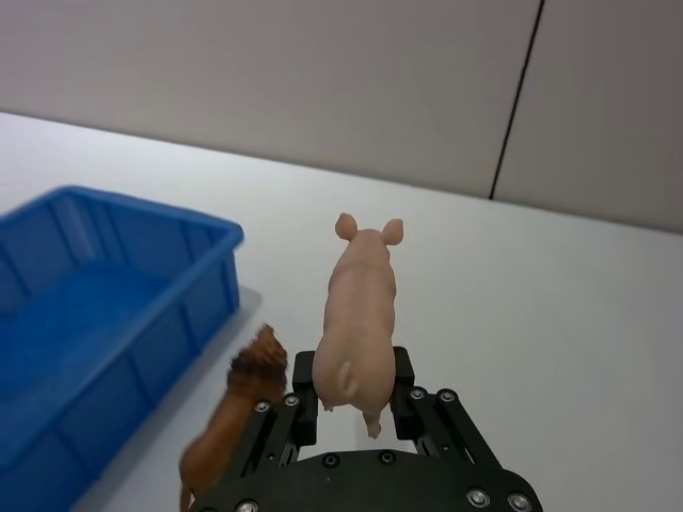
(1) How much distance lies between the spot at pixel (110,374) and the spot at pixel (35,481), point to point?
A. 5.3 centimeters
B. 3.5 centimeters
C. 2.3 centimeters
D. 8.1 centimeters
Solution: A
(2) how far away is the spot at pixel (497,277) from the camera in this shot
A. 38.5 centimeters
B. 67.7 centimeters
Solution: A
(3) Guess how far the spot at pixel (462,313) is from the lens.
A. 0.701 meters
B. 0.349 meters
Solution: B
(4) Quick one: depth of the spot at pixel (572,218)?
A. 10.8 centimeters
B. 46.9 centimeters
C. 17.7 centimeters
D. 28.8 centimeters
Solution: B
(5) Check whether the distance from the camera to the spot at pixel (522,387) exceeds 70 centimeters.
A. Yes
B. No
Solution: B
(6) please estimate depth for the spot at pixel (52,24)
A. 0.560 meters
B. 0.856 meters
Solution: A
